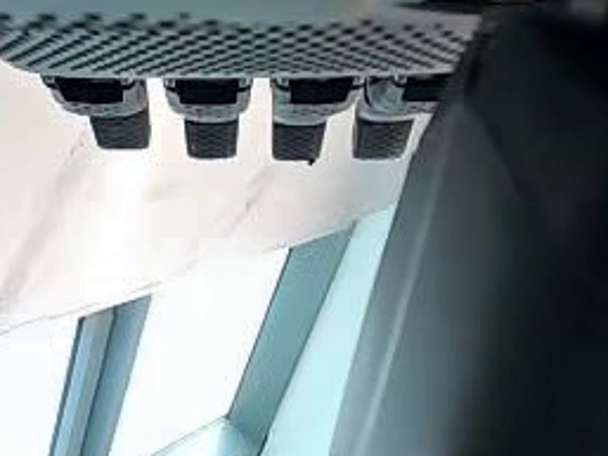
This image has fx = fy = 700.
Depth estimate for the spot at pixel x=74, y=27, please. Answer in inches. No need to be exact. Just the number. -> 3
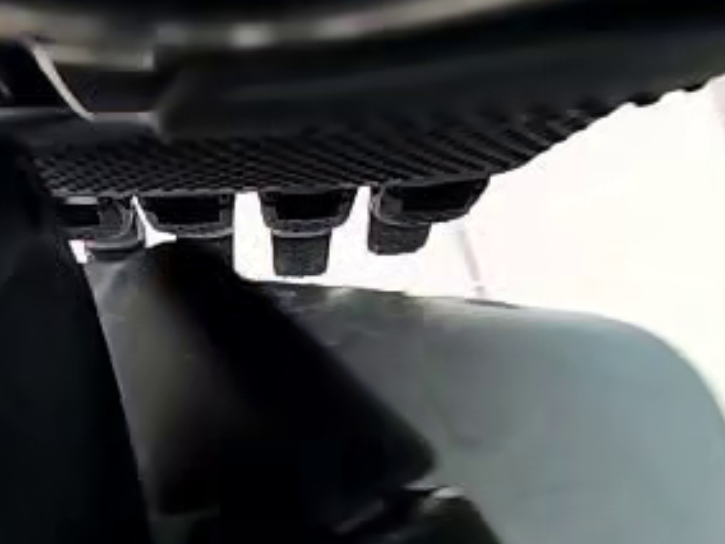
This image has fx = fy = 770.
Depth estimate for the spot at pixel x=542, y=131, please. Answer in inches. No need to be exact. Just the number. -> 3
